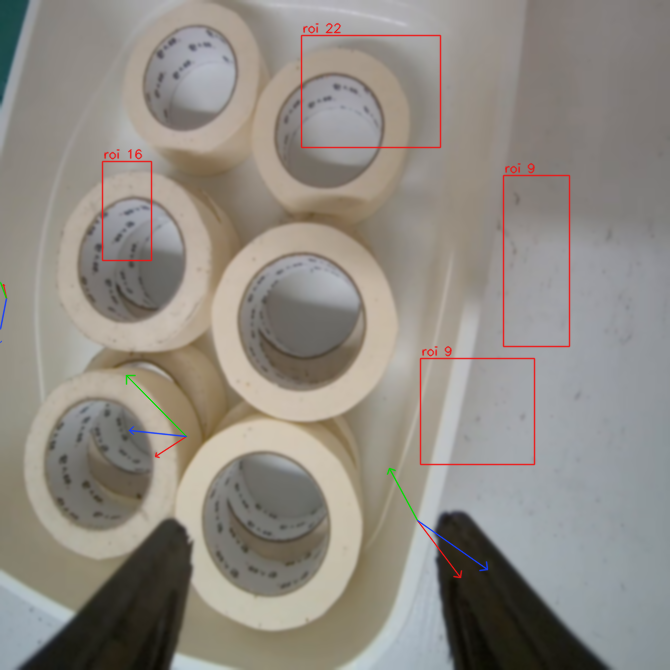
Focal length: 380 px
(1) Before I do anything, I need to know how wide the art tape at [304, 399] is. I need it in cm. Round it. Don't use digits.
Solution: Twelve centimetres
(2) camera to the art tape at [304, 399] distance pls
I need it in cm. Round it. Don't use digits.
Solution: Twenty-three centimetres
